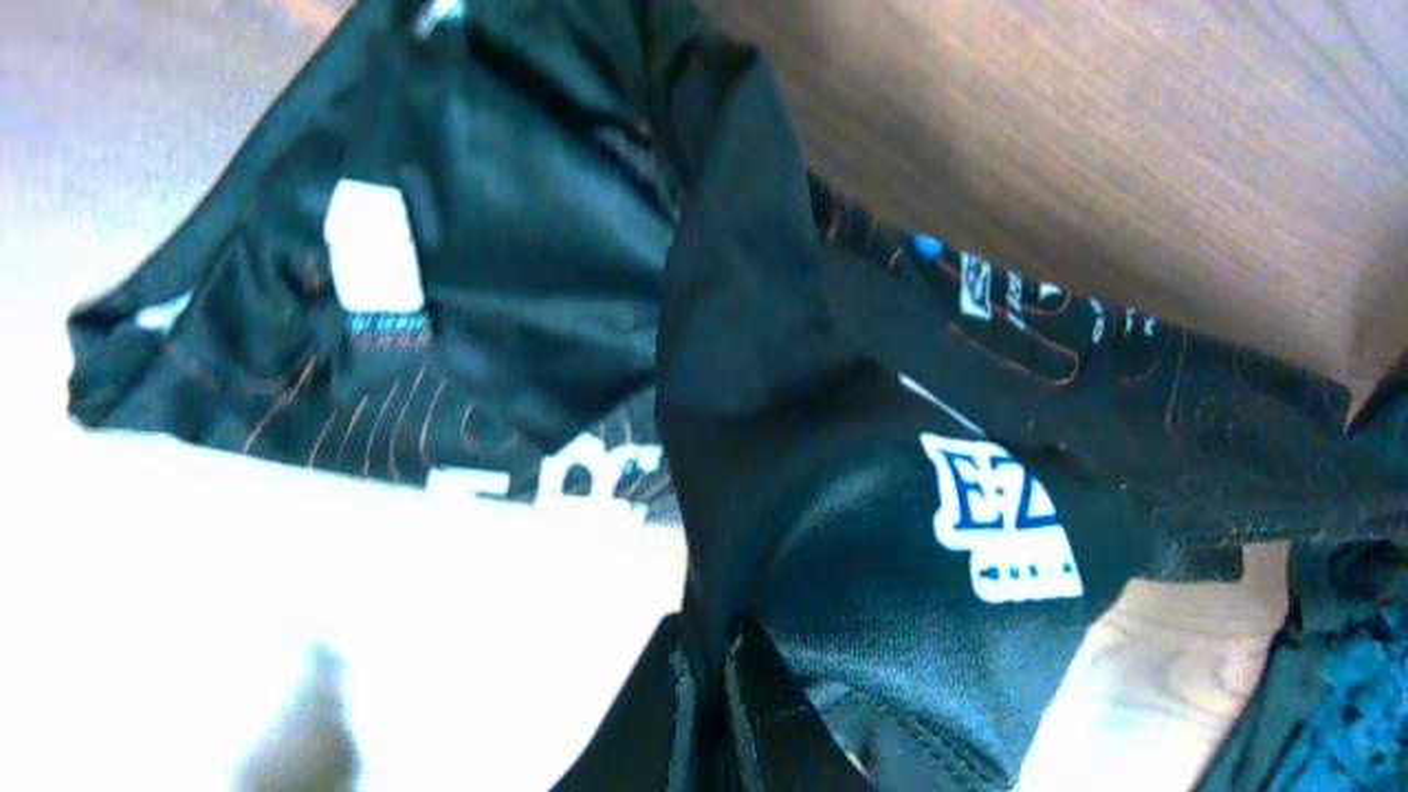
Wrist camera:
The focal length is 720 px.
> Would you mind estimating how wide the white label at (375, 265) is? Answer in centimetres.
around 2.8 centimetres
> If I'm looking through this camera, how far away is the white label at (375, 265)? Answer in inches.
around 9.9 inches
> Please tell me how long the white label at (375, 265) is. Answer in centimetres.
around 4.4 centimetres
